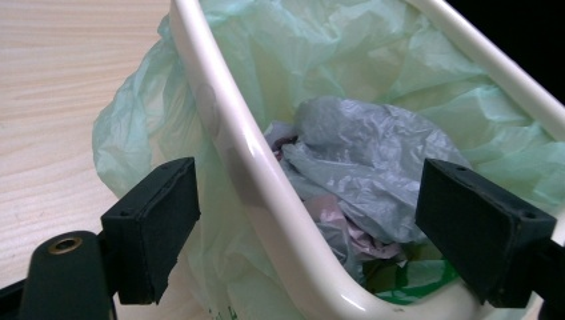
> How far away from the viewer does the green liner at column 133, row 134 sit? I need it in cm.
Roughly 12.3 cm.
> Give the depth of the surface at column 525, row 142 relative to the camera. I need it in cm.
Roughly 14.6 cm.
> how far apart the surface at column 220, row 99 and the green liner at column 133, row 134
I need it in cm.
Roughly 5.9 cm.
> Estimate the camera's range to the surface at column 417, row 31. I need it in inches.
Roughly 7.1 in.
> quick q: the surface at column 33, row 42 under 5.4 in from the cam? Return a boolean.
False
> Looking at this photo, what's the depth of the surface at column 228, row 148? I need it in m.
Roughly 0.079 m.
